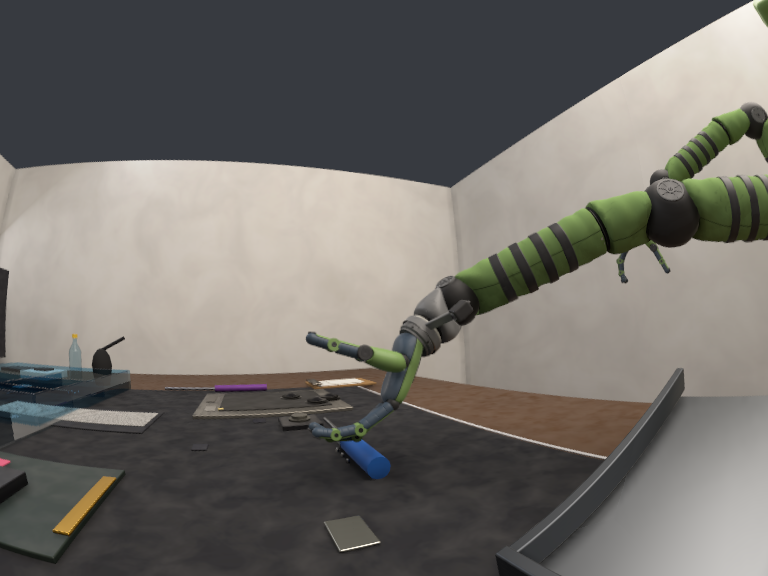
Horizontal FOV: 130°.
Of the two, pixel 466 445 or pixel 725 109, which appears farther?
pixel 725 109

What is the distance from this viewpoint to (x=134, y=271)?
5.867 ft

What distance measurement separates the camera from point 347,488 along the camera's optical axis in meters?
0.38

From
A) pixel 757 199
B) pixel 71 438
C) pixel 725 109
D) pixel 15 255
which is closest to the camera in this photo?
pixel 757 199

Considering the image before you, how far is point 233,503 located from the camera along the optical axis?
0.32m

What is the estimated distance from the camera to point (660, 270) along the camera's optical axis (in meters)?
1.21

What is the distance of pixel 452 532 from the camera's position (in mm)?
261

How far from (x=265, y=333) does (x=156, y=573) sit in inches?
79.41

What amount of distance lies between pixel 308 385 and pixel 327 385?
0.361ft

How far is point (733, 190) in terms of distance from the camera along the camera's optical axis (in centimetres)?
27.4

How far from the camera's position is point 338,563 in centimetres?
21.9

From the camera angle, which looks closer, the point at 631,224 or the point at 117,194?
the point at 631,224

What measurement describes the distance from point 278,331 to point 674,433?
7.026 feet

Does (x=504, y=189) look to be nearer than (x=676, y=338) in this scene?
No

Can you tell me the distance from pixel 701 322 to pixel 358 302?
81.38 inches

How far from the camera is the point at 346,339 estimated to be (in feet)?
7.55

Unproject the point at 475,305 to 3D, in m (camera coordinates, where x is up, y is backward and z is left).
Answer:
(-0.027, -0.502, -0.139)

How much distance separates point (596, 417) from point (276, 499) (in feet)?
2.03

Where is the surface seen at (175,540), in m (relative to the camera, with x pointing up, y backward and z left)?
(-0.239, -0.216, 0.198)

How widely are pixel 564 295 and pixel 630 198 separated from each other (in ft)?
5.12

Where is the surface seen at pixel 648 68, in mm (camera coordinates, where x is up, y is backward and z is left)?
(1119, -1096, -1348)

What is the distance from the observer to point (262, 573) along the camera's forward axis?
0.638 feet

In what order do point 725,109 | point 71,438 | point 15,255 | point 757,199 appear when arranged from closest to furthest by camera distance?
point 757,199 → point 71,438 → point 725,109 → point 15,255
